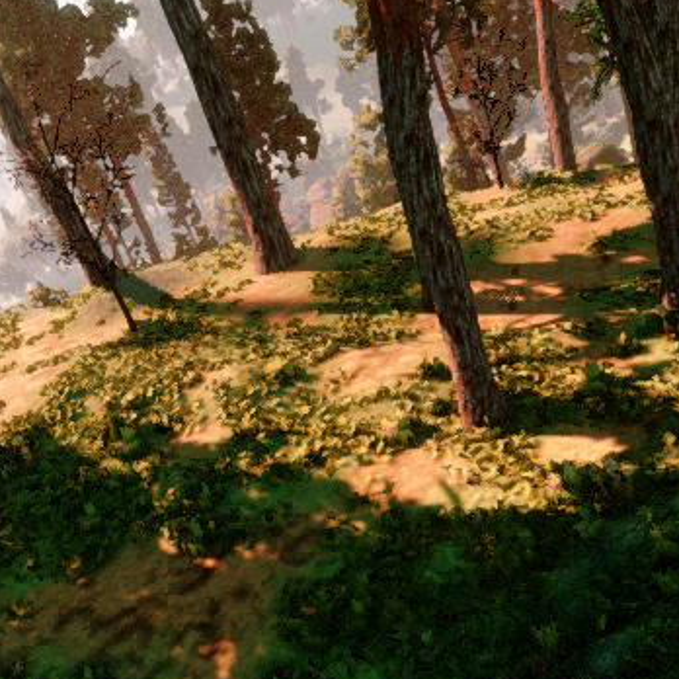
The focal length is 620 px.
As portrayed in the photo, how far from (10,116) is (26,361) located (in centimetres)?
794

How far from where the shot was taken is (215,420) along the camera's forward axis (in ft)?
42.7

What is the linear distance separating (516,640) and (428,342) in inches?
285

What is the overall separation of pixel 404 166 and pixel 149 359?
8.74 meters

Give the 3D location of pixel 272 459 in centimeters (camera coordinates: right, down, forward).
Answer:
(-129, 226, 1146)

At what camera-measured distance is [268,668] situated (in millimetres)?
7900

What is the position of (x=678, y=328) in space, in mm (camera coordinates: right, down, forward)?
(6011, -152, 11949)

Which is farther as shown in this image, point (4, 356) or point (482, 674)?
point (4, 356)

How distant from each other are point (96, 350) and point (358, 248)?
29.5 feet

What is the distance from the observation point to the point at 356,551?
367 inches

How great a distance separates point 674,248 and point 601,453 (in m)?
5.21

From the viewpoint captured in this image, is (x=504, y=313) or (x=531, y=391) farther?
(x=504, y=313)

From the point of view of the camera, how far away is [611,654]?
20.2 ft

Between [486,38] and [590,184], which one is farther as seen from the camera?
[486,38]

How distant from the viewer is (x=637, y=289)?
14574 mm

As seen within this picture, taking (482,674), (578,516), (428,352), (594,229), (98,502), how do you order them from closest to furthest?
(482,674) < (578,516) < (98,502) < (428,352) < (594,229)

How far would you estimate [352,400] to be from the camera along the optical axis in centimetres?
1266

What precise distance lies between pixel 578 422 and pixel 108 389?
400 inches

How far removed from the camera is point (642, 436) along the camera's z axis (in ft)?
31.9

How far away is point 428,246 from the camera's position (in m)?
9.86

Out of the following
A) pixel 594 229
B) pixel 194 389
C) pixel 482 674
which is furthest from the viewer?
pixel 594 229

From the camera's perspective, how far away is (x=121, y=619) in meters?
9.09

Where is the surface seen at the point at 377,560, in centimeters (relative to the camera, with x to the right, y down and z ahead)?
(52, 326, 911)
